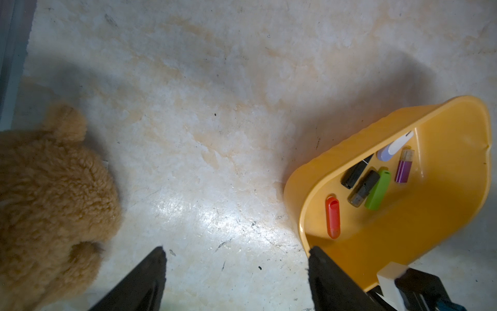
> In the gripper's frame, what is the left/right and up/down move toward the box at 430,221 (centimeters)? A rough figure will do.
The gripper should go 24 cm right and 8 cm down.
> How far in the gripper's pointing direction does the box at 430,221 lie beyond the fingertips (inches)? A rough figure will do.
4 in along the approach axis.
